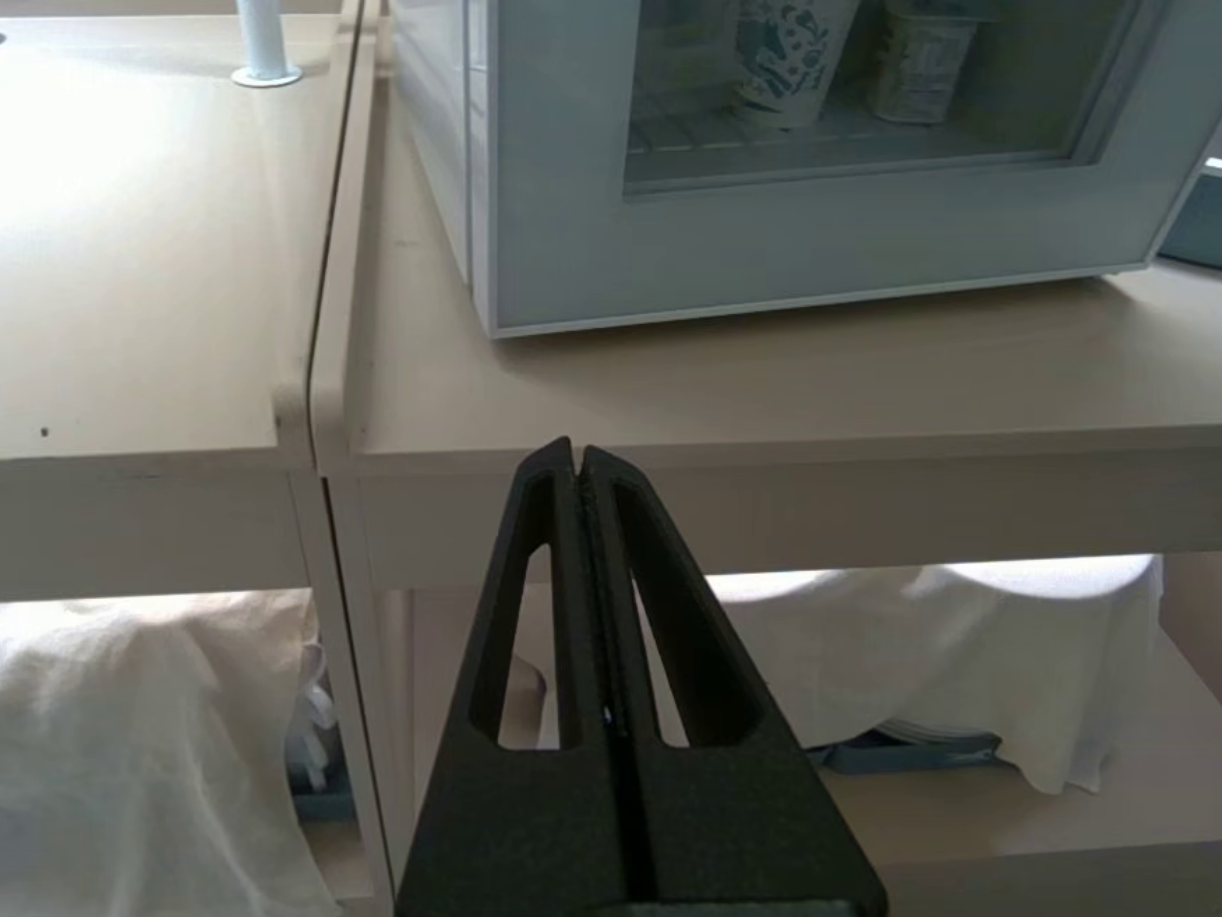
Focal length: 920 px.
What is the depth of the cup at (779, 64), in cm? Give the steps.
Actual span ≈ 5.4 cm
Edges: (738, 64), (837, 64)
Span in pixels = 837 - 738 = 99 px
Distance = focal length * actual span / span in pixels = 920 * 5.4 / 99 = 50.2 cm
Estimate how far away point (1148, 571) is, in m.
0.695
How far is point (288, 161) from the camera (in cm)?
61.5
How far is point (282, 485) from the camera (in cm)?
41.8
